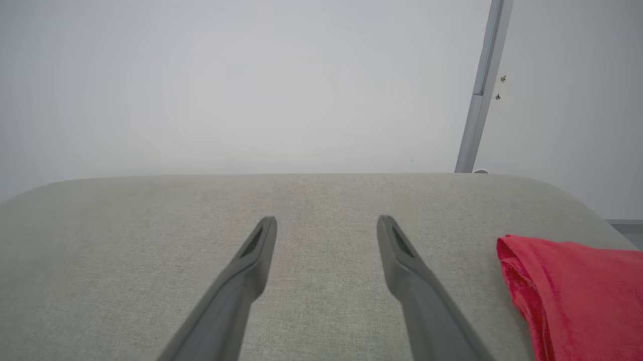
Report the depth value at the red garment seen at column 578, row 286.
Around 17.8 cm.

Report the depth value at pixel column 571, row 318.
Around 16.2 cm.

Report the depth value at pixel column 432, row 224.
Around 29.5 cm.

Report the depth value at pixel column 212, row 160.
Around 63.6 cm.

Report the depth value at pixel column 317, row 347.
Around 18.8 cm.

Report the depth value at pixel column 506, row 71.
Around 50.3 cm.

